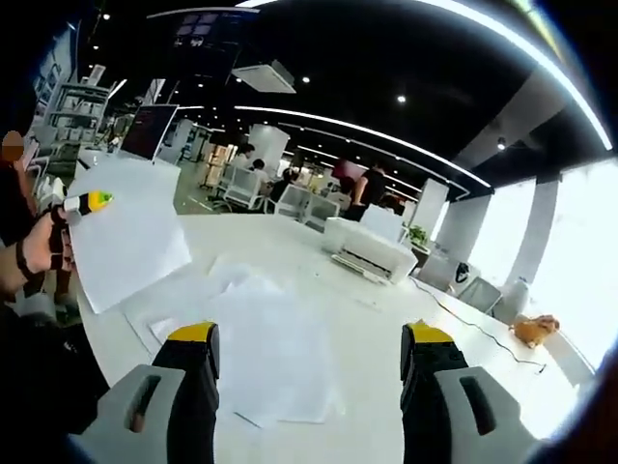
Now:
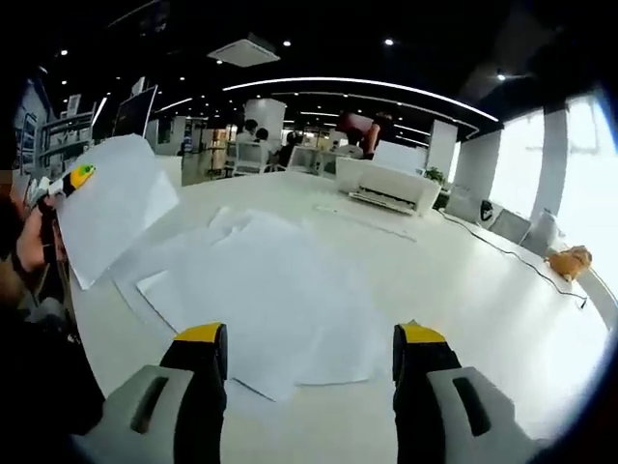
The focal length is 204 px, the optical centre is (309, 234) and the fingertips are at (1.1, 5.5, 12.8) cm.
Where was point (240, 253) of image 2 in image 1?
[237, 312]
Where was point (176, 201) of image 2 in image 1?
[189, 259]
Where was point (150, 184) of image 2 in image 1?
[168, 239]
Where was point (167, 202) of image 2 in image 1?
[182, 258]
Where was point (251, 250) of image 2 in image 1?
[245, 311]
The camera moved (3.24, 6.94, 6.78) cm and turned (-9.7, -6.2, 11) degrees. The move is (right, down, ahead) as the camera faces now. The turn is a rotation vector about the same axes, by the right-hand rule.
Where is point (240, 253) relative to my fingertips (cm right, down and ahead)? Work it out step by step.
Same point in image 1: (237, 312)
Lens distortion: too large to triangulate
Depth: about 28.8 cm
Right of the camera: about -10.2 cm
Down from the camera: about 2.8 cm
From the fingertips = (right, down, depth) - fingertips = (-10.2, 2.8, 28.8) - (1.1, 5.5, 12.8) = (-11.3, -2.7, 16.0) cm
If I closed now, would that point be between the fingertips? no
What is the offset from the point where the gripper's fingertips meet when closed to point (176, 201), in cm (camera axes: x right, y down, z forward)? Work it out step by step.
Same point in image 1: (189, 259)
Lens distortion: too large to triangulate
Depth: about 23.6 cm
Right of the camera: about -18.5 cm
Down from the camera: about -4.6 cm
From the fingertips = (right, down, depth) - fingertips = (-18.5, -4.6, 23.6) - (1.1, 5.5, 12.8) = (-19.6, -10.1, 10.8) cm
If I closed now, would that point be between the fingertips? no
